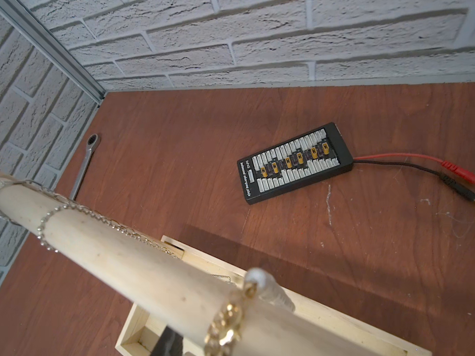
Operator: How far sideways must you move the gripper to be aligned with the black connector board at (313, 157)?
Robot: right: 13.1 cm
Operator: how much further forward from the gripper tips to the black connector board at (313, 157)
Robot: about 23.8 cm
